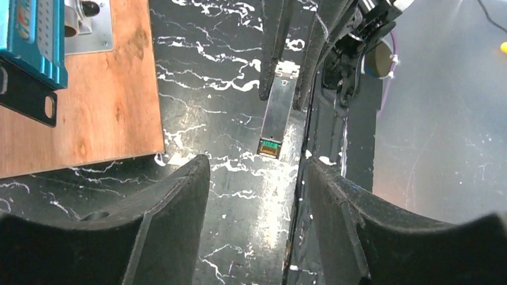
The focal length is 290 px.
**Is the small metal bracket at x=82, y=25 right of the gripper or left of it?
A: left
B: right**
A

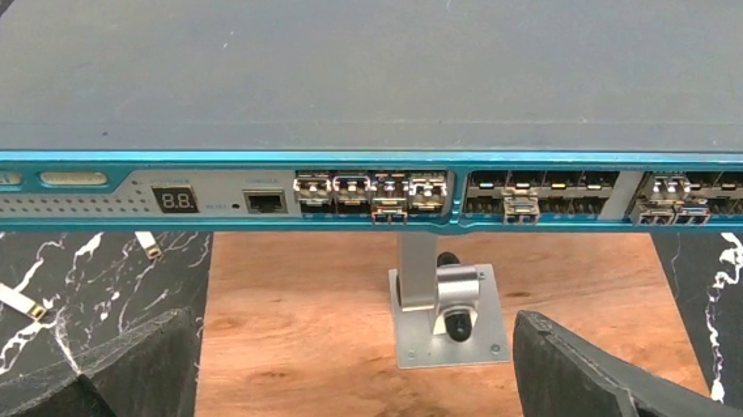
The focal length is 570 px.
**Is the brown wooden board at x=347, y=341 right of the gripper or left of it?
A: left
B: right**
A

